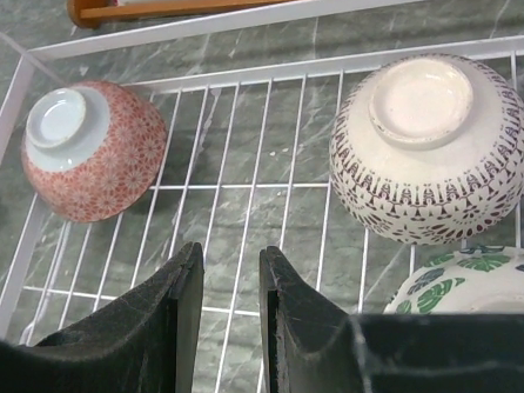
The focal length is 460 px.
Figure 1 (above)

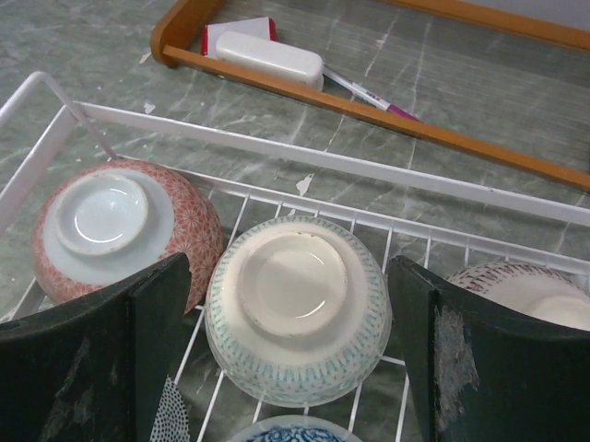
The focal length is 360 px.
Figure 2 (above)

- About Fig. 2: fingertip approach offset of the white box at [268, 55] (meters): 0.242
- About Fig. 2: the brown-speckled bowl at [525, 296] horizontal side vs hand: right
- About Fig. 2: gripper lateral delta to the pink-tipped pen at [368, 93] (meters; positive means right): 0.066
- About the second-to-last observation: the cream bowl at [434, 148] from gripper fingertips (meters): 0.123
